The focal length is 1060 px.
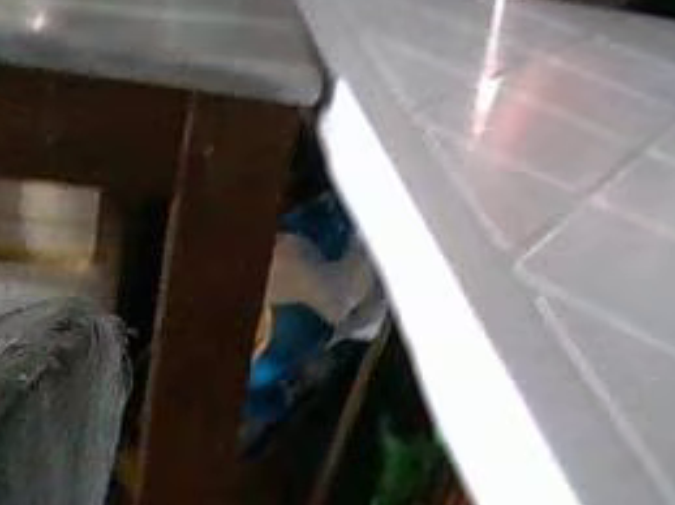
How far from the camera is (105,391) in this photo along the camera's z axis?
97 millimetres

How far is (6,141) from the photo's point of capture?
0.591 m

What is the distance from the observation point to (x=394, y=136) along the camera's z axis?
50.8cm

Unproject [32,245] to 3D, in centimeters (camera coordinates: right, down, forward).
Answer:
(-33.1, -0.8, 115.0)

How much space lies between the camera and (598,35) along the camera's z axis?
0.830 meters

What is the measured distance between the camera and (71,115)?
0.593 metres

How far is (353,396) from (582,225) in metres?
0.674

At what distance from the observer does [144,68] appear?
1.822 feet

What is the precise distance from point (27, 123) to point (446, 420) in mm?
336

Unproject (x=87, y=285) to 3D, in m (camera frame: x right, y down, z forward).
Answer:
(-0.267, 0.034, 1.129)

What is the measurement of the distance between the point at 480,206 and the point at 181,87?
7.75 inches

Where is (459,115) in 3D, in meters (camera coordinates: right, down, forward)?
(0.065, -0.073, 0.560)

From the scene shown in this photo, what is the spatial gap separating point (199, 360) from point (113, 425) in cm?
58.1

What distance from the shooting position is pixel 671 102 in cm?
69.0

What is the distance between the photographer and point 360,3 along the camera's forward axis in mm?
763

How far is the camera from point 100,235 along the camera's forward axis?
116.4 cm

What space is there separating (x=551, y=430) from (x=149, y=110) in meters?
0.365

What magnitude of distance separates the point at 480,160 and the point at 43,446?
43.6 cm
